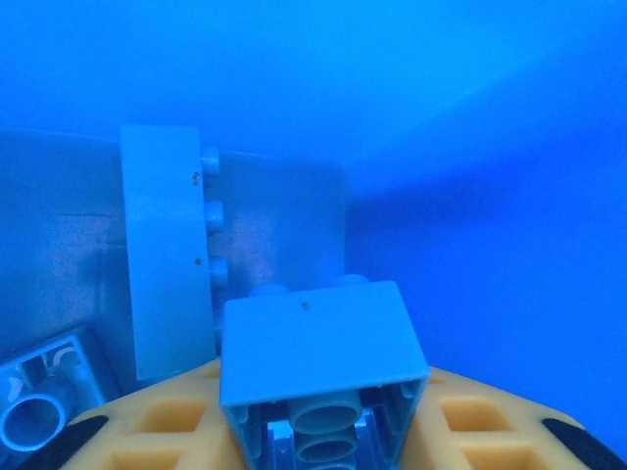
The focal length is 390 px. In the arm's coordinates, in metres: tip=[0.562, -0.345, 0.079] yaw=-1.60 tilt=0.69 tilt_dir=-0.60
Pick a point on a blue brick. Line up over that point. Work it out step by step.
Blue brick: at (318, 353)
Where the gripper would land: (323, 380)
Gap right in the picture ≈ -0.015 m
Gap up in the picture ≈ 0.013 m
Picture right, in the arm's axes = (cos(yaw), sin(yaw)) = (cos(-1.60), sin(-1.60)) = (-0.029, -1.000)
Picture up, in the arm's axes = (-sin(yaw), cos(yaw)) = (1.000, -0.029)
Move = gap right × picture right + gap up × picture up = -0.015 × (-0.029, -1.000) + 0.013 × (1.000, -0.029) = (0.013, 0.015) m
New position = tip + move = (0.562, -0.345) + (0.013, 0.015) = (0.575, -0.330) m
Length of the move = √(0.013² + 0.015²) = 0.01985 m
Already lined up (within 0.02 m)? 0.01985 < 0.02, so yes
